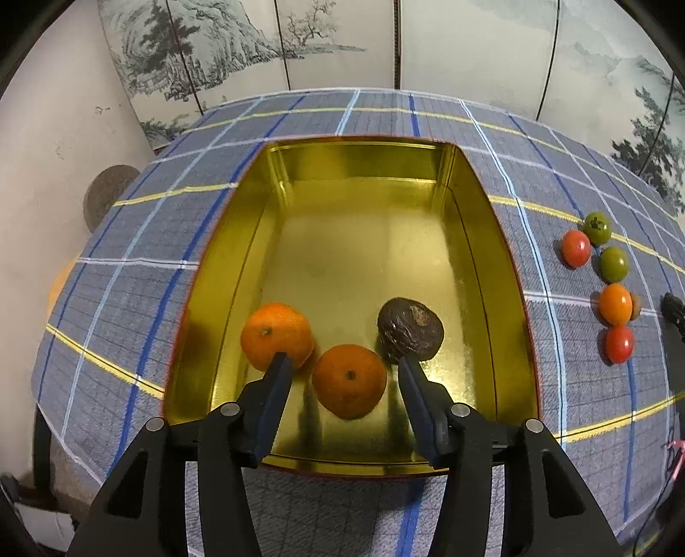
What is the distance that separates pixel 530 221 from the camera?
8.08 inches

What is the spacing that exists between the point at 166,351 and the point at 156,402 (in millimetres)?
40

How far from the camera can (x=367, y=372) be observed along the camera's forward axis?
121mm

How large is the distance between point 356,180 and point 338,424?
0.689ft

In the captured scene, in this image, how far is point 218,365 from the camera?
15.3 centimetres

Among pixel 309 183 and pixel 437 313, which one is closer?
pixel 437 313

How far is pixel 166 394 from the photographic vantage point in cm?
9.7

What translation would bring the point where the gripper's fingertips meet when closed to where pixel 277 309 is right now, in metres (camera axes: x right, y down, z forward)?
(-0.035, -0.024, 0.009)

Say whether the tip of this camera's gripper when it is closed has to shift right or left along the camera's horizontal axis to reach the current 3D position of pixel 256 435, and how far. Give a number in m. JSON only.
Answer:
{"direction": "left", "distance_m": 0.026}

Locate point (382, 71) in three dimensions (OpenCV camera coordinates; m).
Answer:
(0.125, -0.699, 0.622)

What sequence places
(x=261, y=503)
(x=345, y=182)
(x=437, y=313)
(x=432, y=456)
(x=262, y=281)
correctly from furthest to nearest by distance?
(x=345, y=182), (x=262, y=281), (x=437, y=313), (x=261, y=503), (x=432, y=456)

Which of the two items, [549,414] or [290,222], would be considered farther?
[290,222]

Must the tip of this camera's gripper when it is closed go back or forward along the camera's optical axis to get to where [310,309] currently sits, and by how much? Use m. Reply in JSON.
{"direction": "forward", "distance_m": 0.041}

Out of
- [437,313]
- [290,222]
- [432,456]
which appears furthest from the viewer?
[290,222]

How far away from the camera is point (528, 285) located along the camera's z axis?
6.71 inches

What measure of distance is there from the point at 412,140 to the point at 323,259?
0.430 ft

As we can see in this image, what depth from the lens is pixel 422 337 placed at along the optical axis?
0.424 feet

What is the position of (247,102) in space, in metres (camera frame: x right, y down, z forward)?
(-0.208, -0.409, 0.438)

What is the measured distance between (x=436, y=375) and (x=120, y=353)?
247 millimetres

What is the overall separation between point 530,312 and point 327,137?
22.0cm

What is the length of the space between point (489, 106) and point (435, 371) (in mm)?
548

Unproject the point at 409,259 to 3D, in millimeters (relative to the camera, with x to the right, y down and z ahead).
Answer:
(49, -23, 189)

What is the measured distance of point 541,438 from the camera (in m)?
0.06

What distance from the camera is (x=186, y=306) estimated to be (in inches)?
4.80

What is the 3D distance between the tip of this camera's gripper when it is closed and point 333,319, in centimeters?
4.1

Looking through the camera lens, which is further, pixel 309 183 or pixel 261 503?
pixel 309 183

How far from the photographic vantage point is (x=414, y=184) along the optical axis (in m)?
0.23
